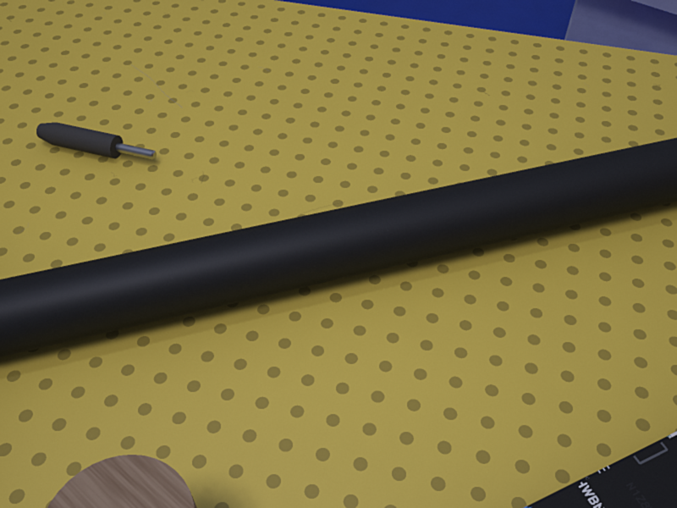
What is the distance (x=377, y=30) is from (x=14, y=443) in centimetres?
26.3

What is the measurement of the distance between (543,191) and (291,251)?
94 mm

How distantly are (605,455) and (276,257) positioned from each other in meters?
0.119

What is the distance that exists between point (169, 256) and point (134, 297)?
0.056ft

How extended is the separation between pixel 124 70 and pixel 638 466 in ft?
0.928

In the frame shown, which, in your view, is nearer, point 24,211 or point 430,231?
point 430,231

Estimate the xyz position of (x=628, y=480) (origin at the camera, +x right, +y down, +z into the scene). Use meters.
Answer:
(0.076, 0.060, 0.178)

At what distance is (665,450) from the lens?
0.604 feet

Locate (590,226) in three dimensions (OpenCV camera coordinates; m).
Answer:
(0.099, -0.011, 0.265)

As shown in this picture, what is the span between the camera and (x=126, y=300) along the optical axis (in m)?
0.215

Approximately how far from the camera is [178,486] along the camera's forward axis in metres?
0.139

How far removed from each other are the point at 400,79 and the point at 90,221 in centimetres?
16.0

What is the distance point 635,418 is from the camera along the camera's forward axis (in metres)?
0.210

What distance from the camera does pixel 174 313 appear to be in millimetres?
224

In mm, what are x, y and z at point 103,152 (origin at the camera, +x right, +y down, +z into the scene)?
(-99, -43, 286)

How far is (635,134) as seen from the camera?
30.2cm

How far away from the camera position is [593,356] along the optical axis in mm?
225

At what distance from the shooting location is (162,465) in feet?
0.467

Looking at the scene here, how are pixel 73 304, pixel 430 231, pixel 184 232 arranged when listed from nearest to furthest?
1. pixel 73 304
2. pixel 430 231
3. pixel 184 232

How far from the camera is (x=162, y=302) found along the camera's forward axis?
0.717ft

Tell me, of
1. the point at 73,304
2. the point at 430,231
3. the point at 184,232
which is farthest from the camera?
the point at 184,232

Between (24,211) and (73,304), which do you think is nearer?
(73,304)
